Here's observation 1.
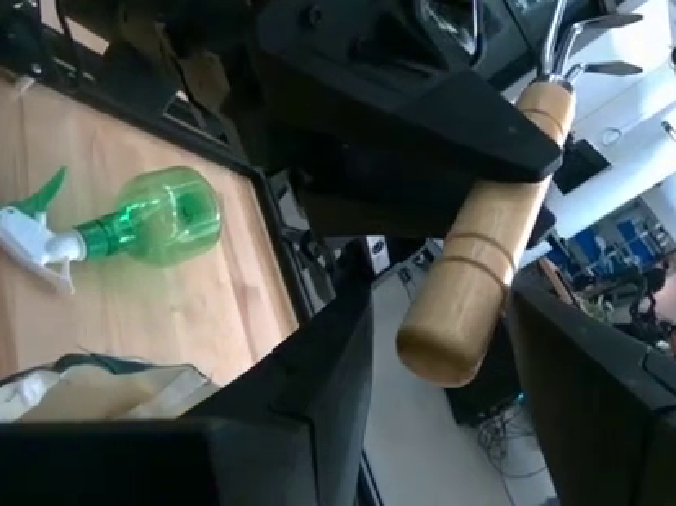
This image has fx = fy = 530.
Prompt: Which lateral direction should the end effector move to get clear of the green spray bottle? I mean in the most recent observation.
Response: right

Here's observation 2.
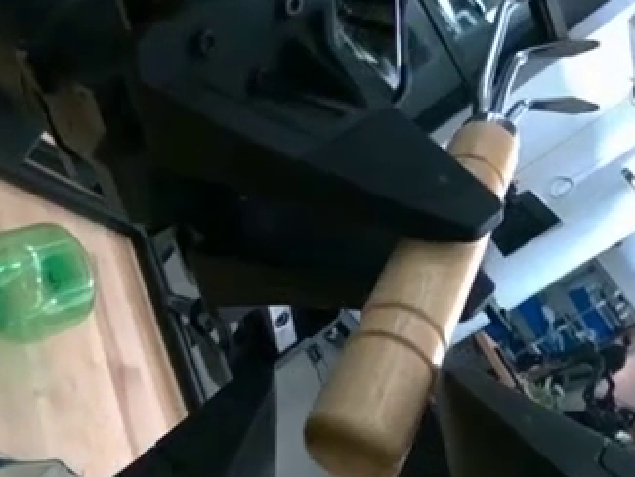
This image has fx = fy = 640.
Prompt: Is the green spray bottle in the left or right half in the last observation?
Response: left

